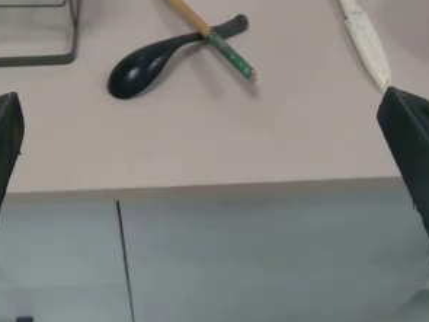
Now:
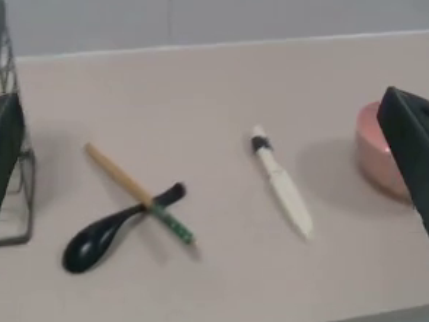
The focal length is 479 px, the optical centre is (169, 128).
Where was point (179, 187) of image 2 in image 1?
[242, 19]
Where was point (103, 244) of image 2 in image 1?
[153, 71]
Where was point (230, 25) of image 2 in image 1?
out of view
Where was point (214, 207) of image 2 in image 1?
[279, 45]
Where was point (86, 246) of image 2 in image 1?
[133, 72]
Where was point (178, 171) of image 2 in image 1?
[242, 1]
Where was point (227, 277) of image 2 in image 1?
[287, 119]
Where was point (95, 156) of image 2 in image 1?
out of view
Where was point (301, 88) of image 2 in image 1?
out of view
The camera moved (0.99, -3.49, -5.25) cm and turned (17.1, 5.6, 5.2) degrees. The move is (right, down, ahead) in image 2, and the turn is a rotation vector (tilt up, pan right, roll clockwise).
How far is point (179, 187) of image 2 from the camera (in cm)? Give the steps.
Match in image 1: (242, 19)
Lens distortion: small
With the camera's turn undone = (242, 19) rotated by (-17.1, -5.6, -5.2) degrees = (190, 160)
Disparity in y = 160 − 187 = -27 px
Pixels from centre = 160 − 128 = 32 px
Depth = (focal length × move down − pixels from centre × move ahead) ÷ disparity = (479 × (-3.49) − 32 × (-5.25)) ÷ (-27) = (-1671.71 − (-168)) ÷ (-27) = -1503.71 ÷ (-27) = 55.7 cm
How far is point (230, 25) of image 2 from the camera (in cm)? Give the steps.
Match in image 1: out of view, so can't triangulate
Depth by eye ≈ 91.1 cm
